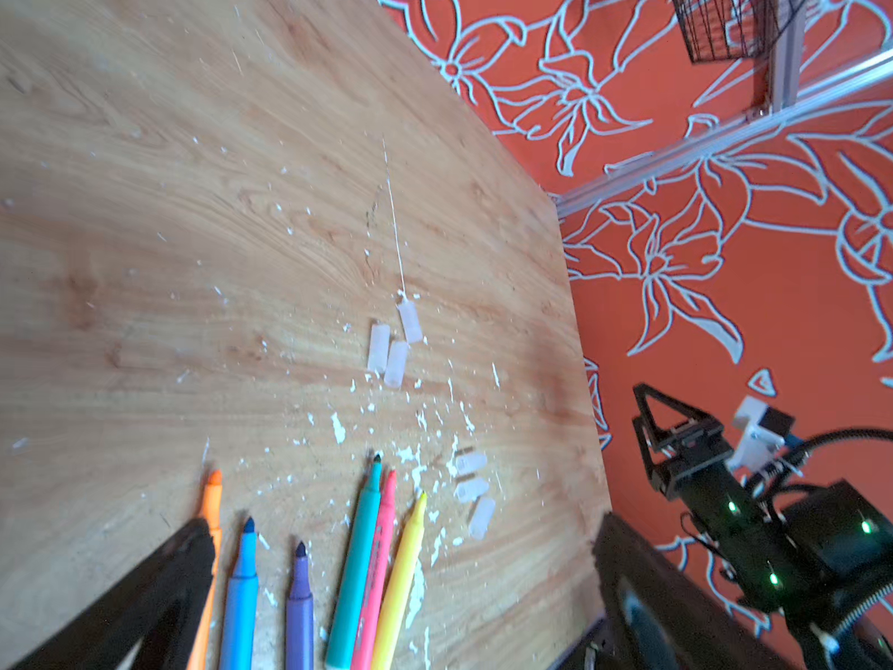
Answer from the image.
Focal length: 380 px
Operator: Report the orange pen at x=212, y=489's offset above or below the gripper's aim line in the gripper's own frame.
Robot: Down by 7.3 centimeters.
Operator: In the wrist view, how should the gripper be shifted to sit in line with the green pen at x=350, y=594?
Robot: Left by 2.9 centimeters and down by 16.7 centimeters.
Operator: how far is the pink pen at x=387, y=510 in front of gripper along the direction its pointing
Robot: 13.0 centimeters.
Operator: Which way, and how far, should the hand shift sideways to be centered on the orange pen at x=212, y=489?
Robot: Left by 9.5 centimeters.
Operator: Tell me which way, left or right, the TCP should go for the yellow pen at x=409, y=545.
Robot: Right.
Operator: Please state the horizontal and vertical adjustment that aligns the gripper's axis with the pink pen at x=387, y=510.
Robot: Left by 0.6 centimeters and down by 15.4 centimeters.
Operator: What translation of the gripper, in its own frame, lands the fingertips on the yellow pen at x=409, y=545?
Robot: Right by 1.1 centimeters, down by 18.6 centimeters and forward by 12.5 centimeters.
